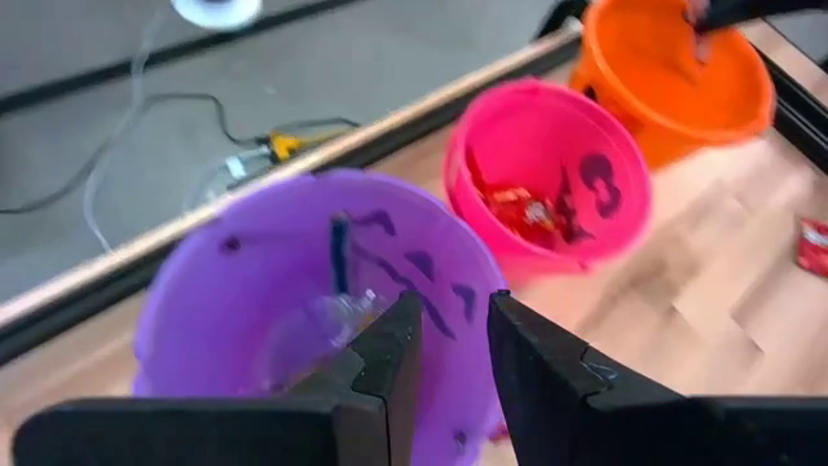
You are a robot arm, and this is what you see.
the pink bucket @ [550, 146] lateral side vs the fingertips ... right
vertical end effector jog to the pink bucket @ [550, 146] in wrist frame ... up 0.2 inches
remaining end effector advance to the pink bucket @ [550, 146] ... 10.6 inches
